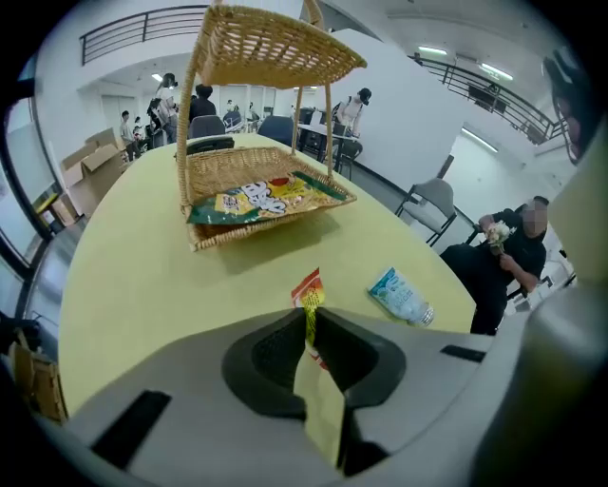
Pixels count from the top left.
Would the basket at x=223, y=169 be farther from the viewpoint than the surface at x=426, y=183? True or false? False
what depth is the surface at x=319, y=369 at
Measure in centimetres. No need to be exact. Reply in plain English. Along the camera's viewing axis, the surface at x=319, y=369 is 10 centimetres out.
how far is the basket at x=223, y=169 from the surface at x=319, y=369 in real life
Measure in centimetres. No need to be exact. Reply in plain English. The actual distance between the surface at x=319, y=369 and the basket at x=223, y=169 is close to 35 centimetres.
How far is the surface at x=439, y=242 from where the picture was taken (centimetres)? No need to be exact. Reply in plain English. The distance between the lens and the surface at x=439, y=242 is 190 centimetres.
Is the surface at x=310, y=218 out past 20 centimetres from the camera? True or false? True
